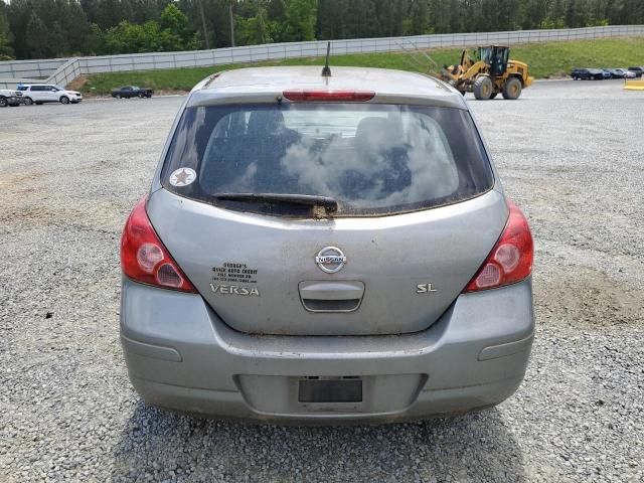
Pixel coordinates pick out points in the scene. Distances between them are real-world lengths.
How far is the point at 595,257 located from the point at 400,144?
12.1 ft

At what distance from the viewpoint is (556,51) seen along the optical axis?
2488 inches

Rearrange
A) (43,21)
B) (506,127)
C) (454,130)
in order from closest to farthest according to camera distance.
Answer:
1. (454,130)
2. (506,127)
3. (43,21)

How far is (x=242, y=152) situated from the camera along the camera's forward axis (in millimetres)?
2254

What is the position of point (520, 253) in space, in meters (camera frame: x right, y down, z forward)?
(0.87, 0.05, 2.21)

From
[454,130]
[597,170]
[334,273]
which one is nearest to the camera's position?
[334,273]

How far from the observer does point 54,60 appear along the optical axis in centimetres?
4766

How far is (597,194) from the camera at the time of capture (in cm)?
743

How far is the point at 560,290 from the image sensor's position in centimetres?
434

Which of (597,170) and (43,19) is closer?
(597,170)

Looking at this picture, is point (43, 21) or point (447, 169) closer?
point (447, 169)

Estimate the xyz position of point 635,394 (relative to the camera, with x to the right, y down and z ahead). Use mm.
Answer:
(1844, 903, 2949)

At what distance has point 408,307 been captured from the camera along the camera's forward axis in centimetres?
206

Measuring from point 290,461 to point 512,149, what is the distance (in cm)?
1043

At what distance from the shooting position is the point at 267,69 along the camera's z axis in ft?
9.93

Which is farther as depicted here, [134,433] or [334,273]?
[134,433]

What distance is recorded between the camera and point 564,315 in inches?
154

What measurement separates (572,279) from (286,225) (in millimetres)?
3503

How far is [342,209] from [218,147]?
65 centimetres

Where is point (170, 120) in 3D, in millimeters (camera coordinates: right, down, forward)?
(-5754, -4607, 19047)

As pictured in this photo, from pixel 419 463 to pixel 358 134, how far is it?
159 centimetres

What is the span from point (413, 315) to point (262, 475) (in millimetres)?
1033

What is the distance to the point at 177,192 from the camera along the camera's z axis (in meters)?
2.20
